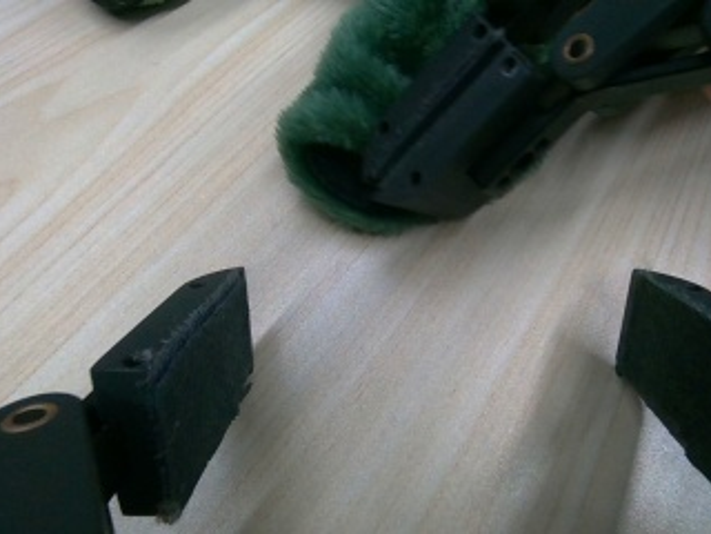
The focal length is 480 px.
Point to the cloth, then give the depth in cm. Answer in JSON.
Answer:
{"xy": [352, 101], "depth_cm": 10.0}

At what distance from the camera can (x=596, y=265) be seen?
11.1cm

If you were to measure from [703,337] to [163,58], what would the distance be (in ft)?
0.525

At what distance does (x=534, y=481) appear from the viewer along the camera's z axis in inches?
3.56

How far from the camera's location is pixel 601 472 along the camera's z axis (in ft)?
0.295

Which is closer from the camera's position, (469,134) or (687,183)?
(469,134)

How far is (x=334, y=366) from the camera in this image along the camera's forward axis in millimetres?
104

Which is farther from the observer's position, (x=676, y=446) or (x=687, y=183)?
(x=687, y=183)

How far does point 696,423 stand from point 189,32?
6.72 inches

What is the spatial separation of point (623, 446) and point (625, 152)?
0.078m

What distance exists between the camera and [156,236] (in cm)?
12.3

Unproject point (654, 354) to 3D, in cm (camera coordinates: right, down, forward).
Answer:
(5.0, 1.5, 7.6)

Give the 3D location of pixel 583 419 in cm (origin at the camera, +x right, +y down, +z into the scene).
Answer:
(4.7, 3.1, 9.5)

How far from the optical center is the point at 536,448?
0.306 feet

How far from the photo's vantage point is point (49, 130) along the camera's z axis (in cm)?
14.3

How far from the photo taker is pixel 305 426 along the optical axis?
99 mm

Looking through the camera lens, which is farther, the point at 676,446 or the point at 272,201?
the point at 272,201
